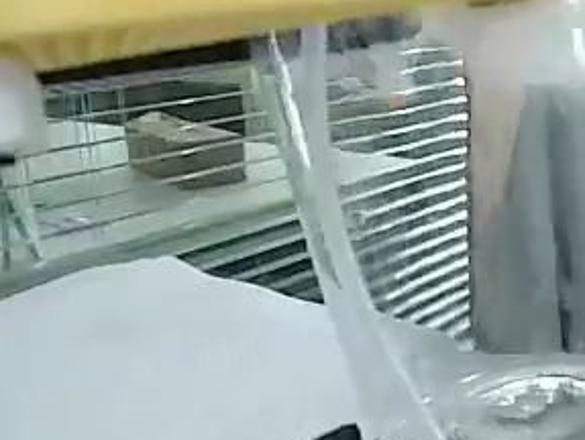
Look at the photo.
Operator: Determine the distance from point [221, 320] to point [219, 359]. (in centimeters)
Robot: My estimate is 6.2 cm.
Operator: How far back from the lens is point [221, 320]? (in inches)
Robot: Roughly 25.6 in from the viewpoint.
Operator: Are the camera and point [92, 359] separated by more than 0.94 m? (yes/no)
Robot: no
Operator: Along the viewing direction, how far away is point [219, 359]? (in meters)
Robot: Approximately 0.592 m.
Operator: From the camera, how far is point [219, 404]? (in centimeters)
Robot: Looks like 53.1 cm.
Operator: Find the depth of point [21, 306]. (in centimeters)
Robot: The camera is 71.2 cm from point [21, 306].
